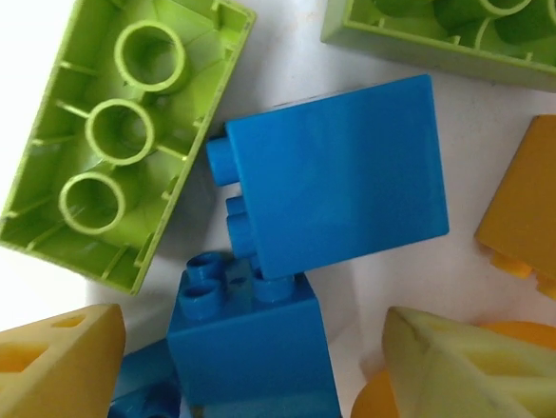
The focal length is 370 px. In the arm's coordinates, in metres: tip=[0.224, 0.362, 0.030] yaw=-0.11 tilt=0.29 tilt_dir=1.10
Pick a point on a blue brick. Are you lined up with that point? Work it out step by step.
Blue brick: pixel (250, 356)
Going straight down, the gripper lands at: (255, 323)
Error right in the image: about -0.003 m
Error up in the image: about 0.003 m
Image right, in the arm's axes = (cos(yaw), sin(yaw)) = (cos(-0.11), sin(-0.11)) = (0.994, -0.110)
Image up, in the arm's axes = (-sin(yaw), cos(yaw)) = (0.110, 0.994)
Move = error right * image right + error up * image up = -0.003 * (0.994, -0.110) + 0.003 * (0.110, 0.994) = (-0.003, 0.003) m
New position = tip + move = (0.224, 0.362) + (-0.003, 0.003) = (0.221, 0.365) m
Length of the move = sqrt((-0.003)^2 + 0.003^2) = 0.004 m
Lined up (within 0.02 m)? 0.004 < 0.02, so yes
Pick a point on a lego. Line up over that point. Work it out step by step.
Lego: pixel (337, 172)
Going straight down, the gripper lands at: (255, 323)
Error right in the image: about 0.014 m
Error up in the image: about 0.041 m
Image right, in the arm's axes = (cos(yaw), sin(yaw)) = (cos(-0.11), sin(-0.11)) = (0.994, -0.110)
Image up, in the arm's axes = (-sin(yaw), cos(yaw)) = (0.110, 0.994)
Move = error right * image right + error up * image up = 0.014 * (0.994, -0.110) + 0.041 * (0.110, 0.994) = (0.018, 0.039) m
New position = tip + move = (0.224, 0.362) + (0.018, 0.039) = (0.242, 0.401) m
Length of the move = sqrt(0.018^2 + 0.039^2) = 0.043 m
Already lined up (within 0.02 m)? 0.043 >= 0.02, so no
